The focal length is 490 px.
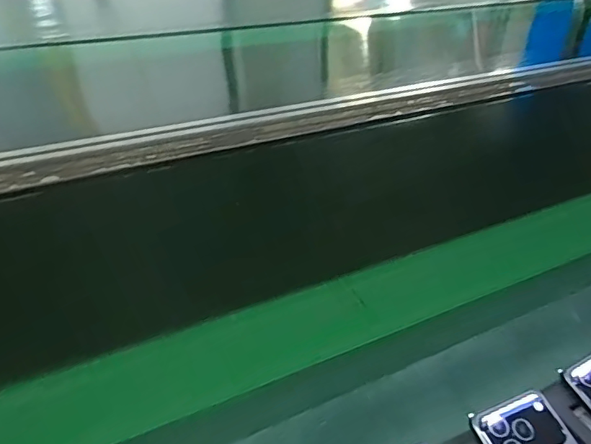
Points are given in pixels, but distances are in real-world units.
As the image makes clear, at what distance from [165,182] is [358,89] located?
1950mm

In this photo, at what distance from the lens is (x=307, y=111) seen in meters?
0.846

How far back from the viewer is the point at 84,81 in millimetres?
2494

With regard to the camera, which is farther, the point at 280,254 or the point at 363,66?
the point at 363,66

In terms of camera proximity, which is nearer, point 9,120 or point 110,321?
point 110,321

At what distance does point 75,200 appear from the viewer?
81.6 cm

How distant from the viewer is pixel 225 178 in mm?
881

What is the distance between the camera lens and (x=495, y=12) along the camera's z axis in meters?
2.081

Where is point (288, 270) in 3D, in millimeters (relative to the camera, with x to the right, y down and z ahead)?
(-14, 96, 967)

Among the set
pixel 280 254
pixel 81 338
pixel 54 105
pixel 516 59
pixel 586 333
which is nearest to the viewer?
pixel 586 333

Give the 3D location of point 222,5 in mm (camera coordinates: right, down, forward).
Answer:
(-361, -1071, 2506)

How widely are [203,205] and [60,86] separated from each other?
1.927 metres

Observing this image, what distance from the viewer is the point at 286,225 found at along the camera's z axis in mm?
930

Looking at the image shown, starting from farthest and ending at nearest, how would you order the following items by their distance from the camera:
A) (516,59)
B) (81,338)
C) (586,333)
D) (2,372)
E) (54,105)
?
(54,105), (516,59), (81,338), (2,372), (586,333)

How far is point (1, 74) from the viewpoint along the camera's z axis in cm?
229.0

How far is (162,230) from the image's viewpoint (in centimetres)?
88.7

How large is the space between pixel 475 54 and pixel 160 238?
187.2 centimetres

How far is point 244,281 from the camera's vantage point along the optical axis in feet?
3.079

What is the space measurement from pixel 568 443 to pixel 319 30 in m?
1.617

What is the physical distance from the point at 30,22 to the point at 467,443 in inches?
108.92

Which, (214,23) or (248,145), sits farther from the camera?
(214,23)

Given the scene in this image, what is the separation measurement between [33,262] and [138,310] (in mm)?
190

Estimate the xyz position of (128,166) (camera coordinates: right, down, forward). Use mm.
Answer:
(-241, -80, 724)
